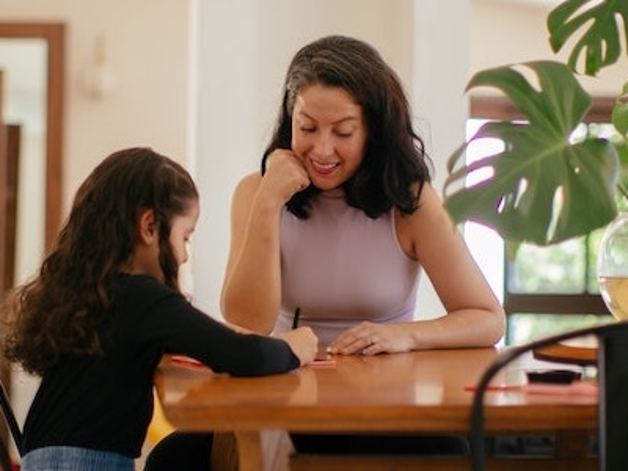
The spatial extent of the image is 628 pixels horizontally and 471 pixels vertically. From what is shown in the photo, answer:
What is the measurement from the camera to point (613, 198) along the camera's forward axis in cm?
171

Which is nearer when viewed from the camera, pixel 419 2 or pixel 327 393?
pixel 327 393

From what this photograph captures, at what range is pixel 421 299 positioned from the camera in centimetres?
364

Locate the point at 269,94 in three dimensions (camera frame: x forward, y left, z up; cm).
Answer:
(355, 12, 36)

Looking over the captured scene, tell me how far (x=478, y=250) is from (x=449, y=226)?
616cm

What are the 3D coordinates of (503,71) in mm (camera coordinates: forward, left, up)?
(1699, -232, 201)

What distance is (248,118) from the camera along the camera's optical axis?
3.52 m

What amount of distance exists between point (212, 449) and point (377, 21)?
169cm

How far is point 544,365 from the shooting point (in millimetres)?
2258

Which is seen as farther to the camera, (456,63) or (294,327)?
(456,63)

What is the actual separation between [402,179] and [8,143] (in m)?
4.66

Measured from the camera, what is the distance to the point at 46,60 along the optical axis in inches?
244

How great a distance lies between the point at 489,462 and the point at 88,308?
0.58 metres

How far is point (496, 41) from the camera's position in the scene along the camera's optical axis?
25.8 ft

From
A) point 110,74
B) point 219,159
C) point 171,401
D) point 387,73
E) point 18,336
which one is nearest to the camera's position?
point 171,401

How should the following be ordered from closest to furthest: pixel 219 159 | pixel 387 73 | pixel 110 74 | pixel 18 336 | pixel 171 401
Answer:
1. pixel 171 401
2. pixel 18 336
3. pixel 387 73
4. pixel 219 159
5. pixel 110 74

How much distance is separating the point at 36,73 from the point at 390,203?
4109 mm

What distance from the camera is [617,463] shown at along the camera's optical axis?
57.3 inches

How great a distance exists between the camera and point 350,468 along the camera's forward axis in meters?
1.65

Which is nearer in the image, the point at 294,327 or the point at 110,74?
the point at 294,327

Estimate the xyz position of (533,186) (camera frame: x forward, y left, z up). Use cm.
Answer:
(170, -27, 6)

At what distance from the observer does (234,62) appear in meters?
3.52

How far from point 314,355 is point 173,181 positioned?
36cm
